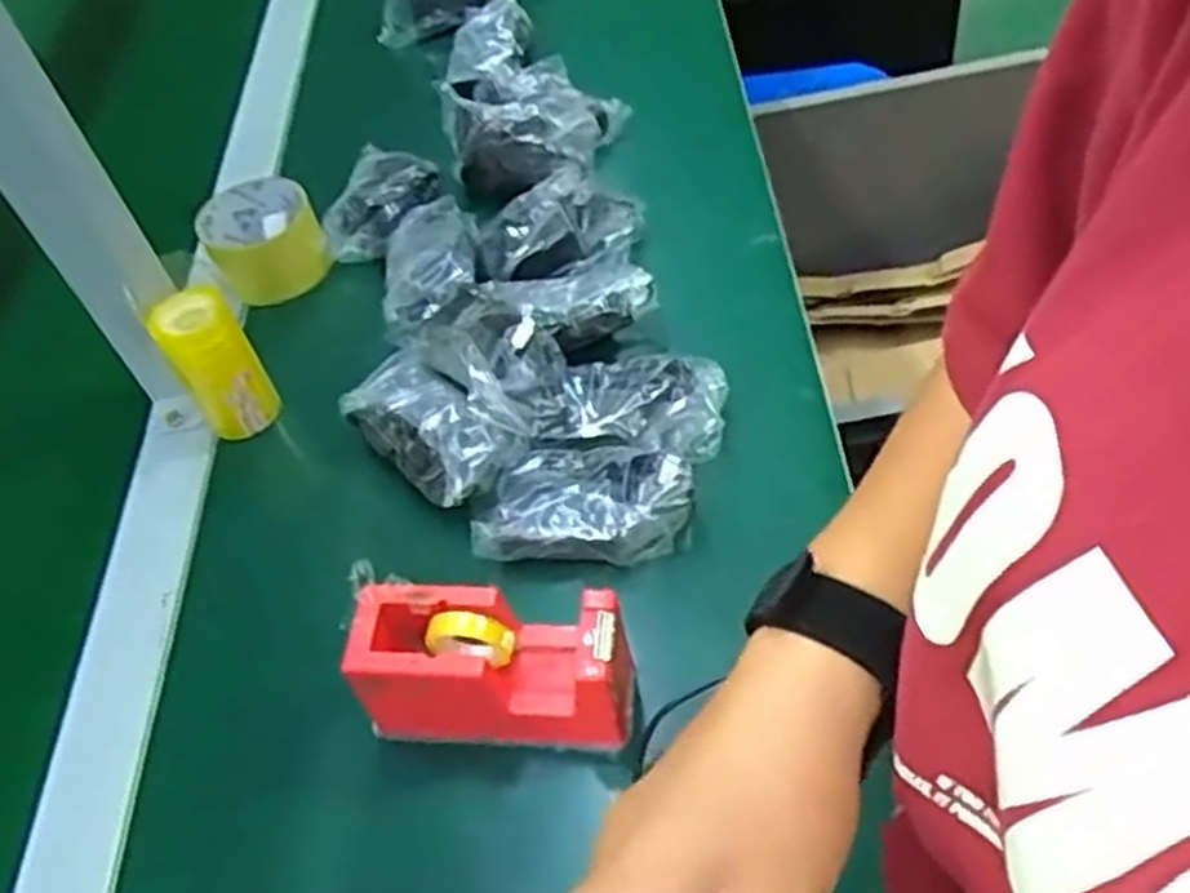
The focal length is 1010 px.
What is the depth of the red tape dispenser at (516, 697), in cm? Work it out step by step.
Endpoints: (339, 664), (635, 673)
Physical span ≈ 14.8 cm
Span in pixels = √((635 - 339)² + (673 - 664)²) = 296 px
Distance from the camera = focal length · physical span / span in pixels = 1010 · 14.8 / 296 = 50.5 cm
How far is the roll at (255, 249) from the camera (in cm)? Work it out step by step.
Endpoints: (238, 184), (291, 300)
Physical span ≈ 9.9 cm
Span in pixels = √((291 - 238)² + (300 - 184)²) = 128 px
Distance from the camera = focal length · physical span / span in pixels = 1010 · 9.9 / 128 = 78.1 cm
